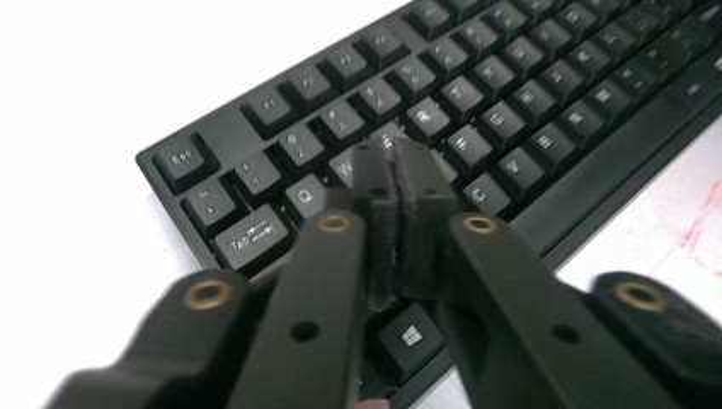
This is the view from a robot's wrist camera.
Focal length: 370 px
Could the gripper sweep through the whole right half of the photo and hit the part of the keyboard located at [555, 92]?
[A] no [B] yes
B
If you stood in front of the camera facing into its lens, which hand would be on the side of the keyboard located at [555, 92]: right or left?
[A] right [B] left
B
